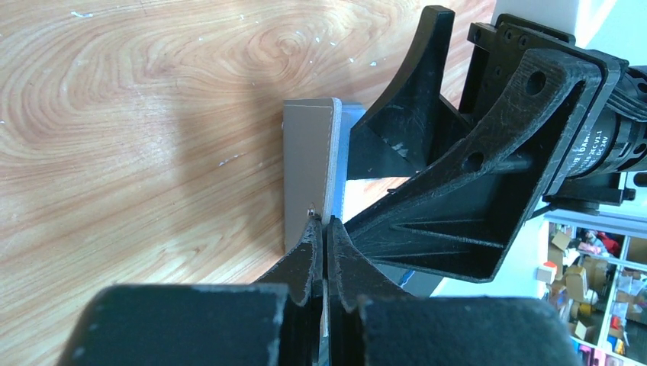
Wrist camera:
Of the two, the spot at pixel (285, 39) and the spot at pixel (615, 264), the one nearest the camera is the spot at pixel (285, 39).
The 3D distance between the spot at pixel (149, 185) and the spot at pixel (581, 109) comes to 17.7 cm.
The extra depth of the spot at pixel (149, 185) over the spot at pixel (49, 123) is 2.9 cm.
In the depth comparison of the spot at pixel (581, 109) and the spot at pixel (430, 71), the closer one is the spot at pixel (581, 109).
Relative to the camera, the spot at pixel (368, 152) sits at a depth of 20.5 cm.
